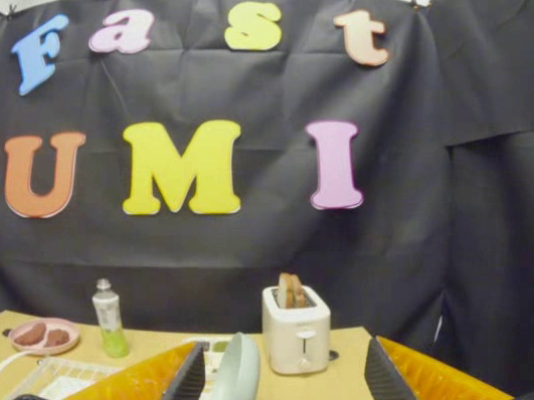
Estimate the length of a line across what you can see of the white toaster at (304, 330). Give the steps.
Physical size ≈ 13.4 cm
Edges: (262, 330), (329, 330)
Size in pixels = 329 - 262 = 67 px
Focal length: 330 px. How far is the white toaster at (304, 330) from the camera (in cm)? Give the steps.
Distance from the camera = focal length × physical size / size in pixels = 330 × 13.4 / 67 = 66.0 cm
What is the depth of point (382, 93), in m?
0.989
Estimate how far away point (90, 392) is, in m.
0.082
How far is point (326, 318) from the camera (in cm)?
61.3
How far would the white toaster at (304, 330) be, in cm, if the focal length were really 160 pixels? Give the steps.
Distance from the camera = focal length × physical size / size in pixels = 160 × 13.4 / 67 = 32.0 cm
